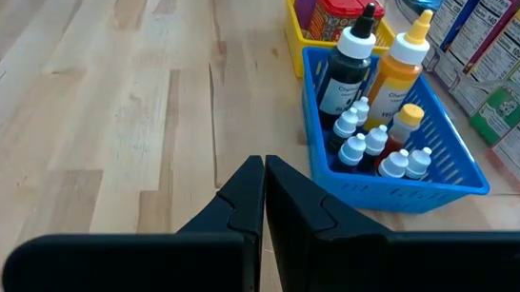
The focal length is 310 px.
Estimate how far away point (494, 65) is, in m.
0.304
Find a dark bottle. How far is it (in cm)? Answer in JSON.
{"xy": [346, 84], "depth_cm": 26.0}
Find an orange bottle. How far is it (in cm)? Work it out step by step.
Pixel: (394, 78)
Edges: (364, 125), (432, 13)
Size in pixels = √((432 − 364)² + (125 − 13)²) = 131 px
True size ≈ 11.0 cm
Distance from the camera = focal length × true size ÷ size in pixels = 310 × 11.0 ÷ 131 = 26.0 cm
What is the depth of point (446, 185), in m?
0.201
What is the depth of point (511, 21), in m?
0.288
